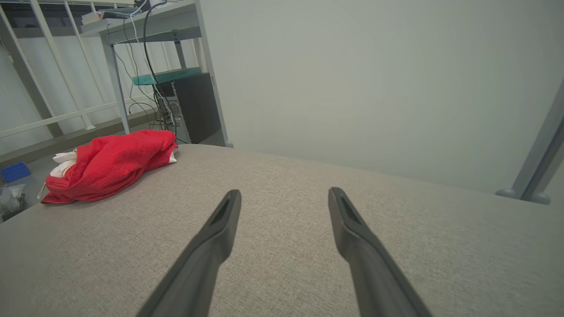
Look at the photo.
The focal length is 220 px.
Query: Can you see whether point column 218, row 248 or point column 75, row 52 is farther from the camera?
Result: Point column 75, row 52.
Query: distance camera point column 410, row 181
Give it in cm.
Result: About 36.0 centimeters.
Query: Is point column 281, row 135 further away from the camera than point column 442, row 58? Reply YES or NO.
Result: YES.
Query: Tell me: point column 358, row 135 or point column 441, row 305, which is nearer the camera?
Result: Point column 441, row 305.
